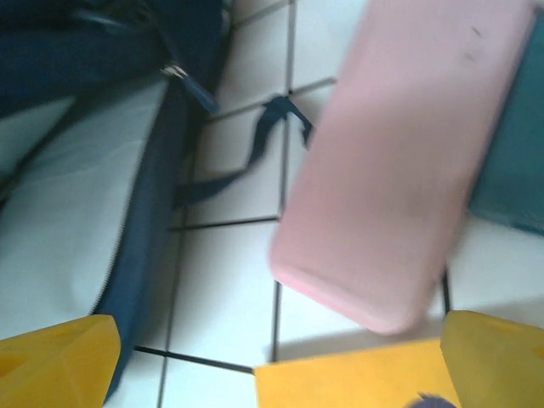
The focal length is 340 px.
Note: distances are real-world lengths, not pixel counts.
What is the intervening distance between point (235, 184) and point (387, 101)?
5.19 inches

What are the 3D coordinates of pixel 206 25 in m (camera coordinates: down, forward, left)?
(-0.139, 0.255, 0.050)

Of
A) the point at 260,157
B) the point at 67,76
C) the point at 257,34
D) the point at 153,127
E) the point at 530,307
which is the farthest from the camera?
the point at 257,34

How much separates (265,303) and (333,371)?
0.214ft

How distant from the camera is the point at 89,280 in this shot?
0.741 feet

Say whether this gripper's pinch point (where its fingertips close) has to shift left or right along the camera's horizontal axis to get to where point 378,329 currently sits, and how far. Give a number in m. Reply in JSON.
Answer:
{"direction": "right", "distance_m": 0.048}

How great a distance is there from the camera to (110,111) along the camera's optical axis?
0.301 metres

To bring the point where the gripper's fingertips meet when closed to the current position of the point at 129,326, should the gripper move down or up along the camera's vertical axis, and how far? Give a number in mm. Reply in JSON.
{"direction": "down", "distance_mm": 38}

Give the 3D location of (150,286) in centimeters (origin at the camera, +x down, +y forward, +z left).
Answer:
(5.1, 21.6, 7.9)

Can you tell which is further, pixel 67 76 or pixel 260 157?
pixel 260 157

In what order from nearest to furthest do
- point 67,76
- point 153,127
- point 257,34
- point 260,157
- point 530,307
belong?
point 530,307 → point 67,76 → point 153,127 → point 260,157 → point 257,34

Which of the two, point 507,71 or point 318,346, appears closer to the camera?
point 507,71

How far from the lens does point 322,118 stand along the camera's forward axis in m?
0.203

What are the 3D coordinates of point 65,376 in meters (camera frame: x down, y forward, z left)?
(0.036, 0.072, 0.045)

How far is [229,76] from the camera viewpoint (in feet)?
1.021

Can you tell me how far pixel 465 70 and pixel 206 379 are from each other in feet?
0.796

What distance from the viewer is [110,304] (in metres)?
0.209

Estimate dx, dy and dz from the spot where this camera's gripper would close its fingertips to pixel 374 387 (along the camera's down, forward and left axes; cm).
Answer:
(5.1, 6.6, -4.7)

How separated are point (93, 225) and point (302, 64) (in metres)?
0.201

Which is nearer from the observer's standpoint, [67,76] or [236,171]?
[67,76]

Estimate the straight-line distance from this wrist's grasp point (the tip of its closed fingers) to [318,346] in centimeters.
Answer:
11.4

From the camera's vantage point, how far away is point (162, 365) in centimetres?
25.8

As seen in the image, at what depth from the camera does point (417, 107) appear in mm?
170

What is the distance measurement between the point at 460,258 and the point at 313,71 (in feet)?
0.553

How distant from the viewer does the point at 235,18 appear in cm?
33.2

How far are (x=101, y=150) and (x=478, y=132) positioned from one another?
0.277 m

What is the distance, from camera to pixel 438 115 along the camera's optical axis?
163 millimetres
